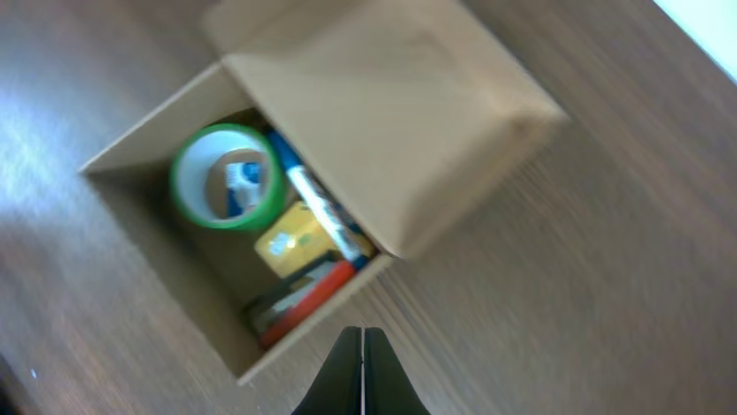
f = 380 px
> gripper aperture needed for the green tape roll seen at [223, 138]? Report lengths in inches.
3.7 inches
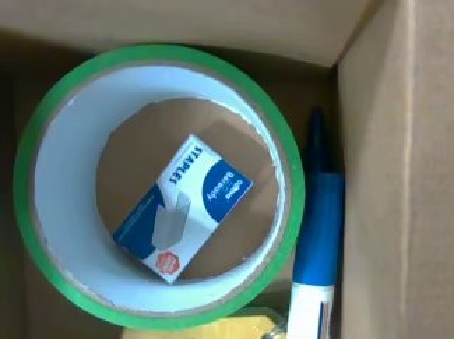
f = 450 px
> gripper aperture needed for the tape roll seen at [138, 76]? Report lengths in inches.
3.5 inches
